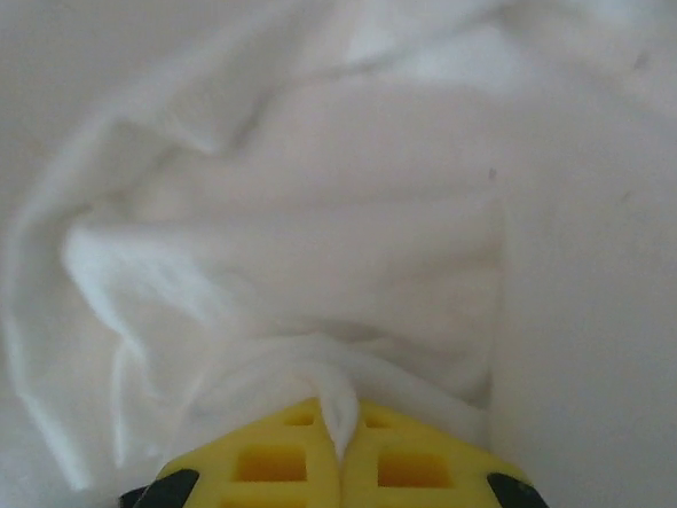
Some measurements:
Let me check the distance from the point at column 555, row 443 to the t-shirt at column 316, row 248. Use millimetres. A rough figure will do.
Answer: 77 millimeters
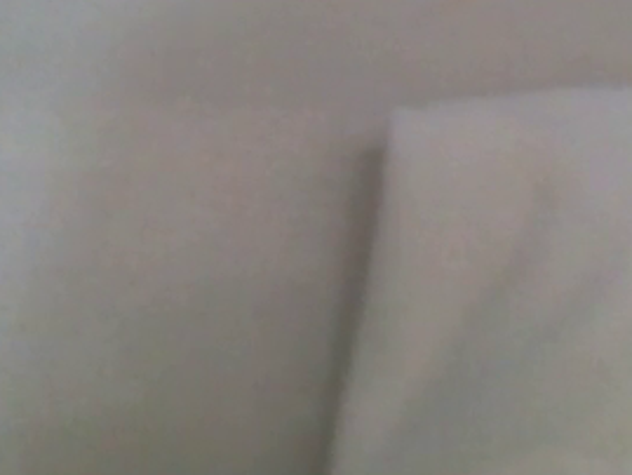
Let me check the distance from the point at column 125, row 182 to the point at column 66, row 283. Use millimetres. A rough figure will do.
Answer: 18 millimeters
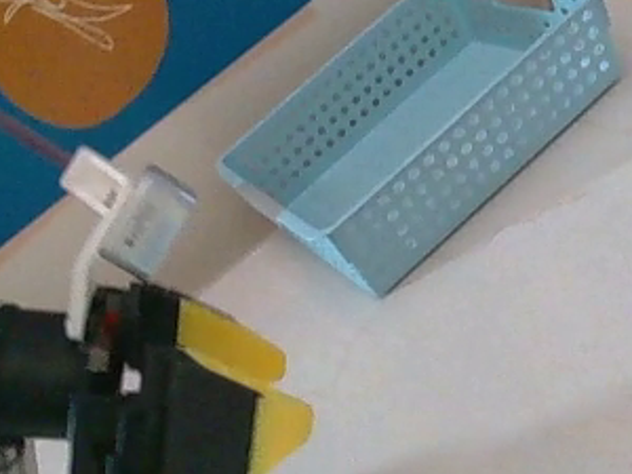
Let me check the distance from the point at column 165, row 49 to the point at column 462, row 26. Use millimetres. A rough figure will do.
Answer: 283 millimeters
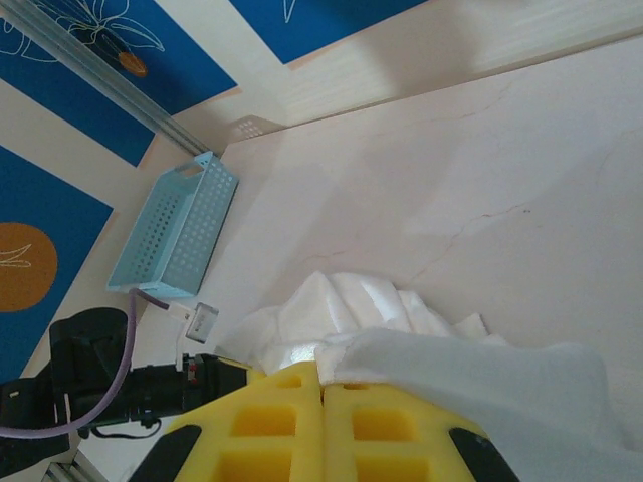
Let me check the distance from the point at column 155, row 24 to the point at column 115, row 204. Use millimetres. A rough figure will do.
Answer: 374 millimeters
